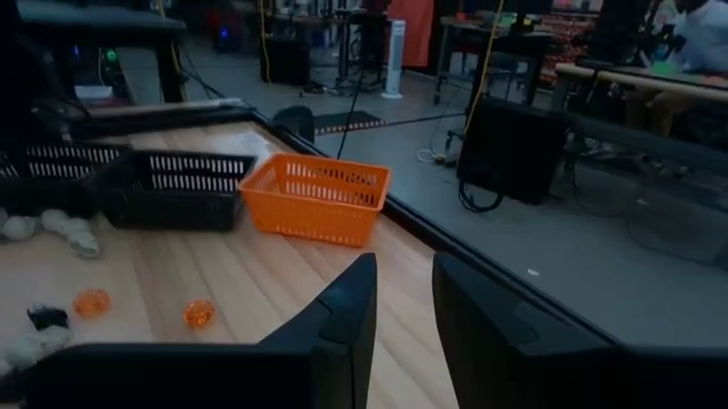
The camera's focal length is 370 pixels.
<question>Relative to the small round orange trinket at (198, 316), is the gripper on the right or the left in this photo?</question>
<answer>right</answer>
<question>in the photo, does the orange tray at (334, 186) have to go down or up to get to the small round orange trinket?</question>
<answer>down</answer>
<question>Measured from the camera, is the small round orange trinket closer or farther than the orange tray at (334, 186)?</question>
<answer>closer</answer>
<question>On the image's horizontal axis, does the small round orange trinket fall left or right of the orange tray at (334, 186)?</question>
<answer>left</answer>
